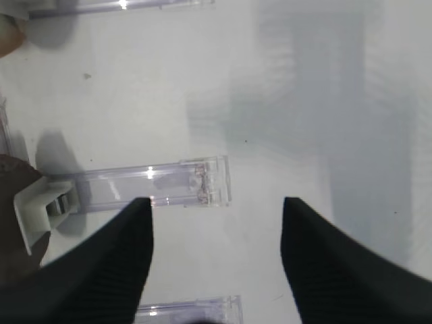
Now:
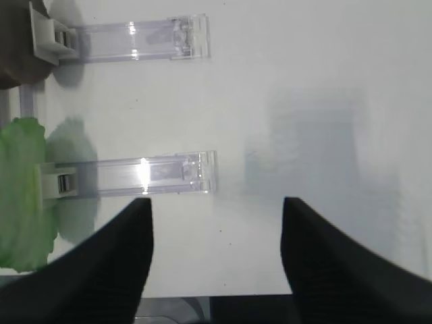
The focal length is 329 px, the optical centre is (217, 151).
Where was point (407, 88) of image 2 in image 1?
out of view
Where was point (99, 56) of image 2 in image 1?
[102, 205]
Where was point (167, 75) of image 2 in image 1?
[182, 222]
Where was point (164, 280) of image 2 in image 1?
out of view
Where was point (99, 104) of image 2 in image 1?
hidden
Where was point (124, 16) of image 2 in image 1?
[126, 162]
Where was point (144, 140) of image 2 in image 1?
[161, 286]
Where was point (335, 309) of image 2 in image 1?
on the gripper
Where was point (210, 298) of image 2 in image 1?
out of view
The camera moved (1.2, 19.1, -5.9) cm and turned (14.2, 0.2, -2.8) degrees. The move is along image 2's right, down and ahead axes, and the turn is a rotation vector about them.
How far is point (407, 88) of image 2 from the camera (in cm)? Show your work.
Match in image 1: out of view, so can't triangulate
Depth by eye ≈ 30.0 cm
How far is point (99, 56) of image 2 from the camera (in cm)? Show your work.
Match in image 1: (102, 205)
Lens distortion: small
Without the rotation = (102, 205) rotated by (-14.2, -0.2, 2.8) degrees = (87, 288)
Shift in y = 288 − 56 = 232 px
Pixels from centre = 288 − 151 = 137 px
Depth = (focal length × move down − pixels from centre × move ahead) ÷ shift = (329 × 19.1 − 137 × (-5.9)) ÷ 232 = (6283.9 − (-808.3)) ÷ 232 = 7092.2 ÷ 232 = 30.6 cm
